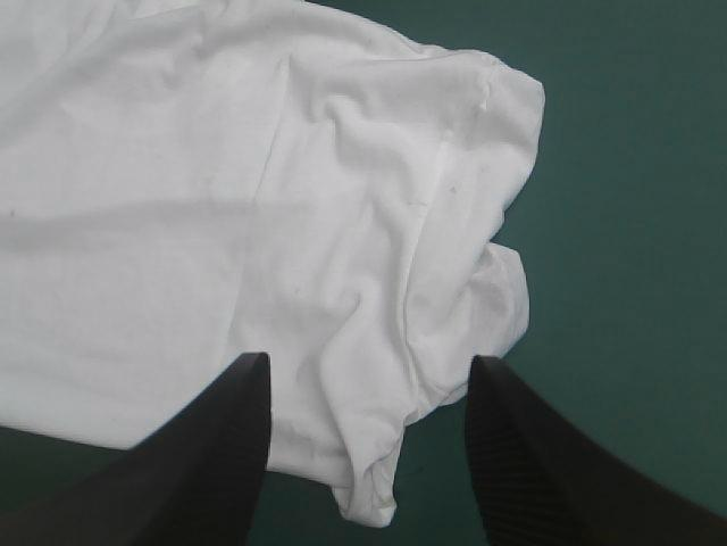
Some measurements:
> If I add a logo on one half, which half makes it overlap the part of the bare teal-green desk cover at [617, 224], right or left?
Right
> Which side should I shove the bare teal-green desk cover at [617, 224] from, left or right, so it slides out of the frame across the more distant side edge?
Right
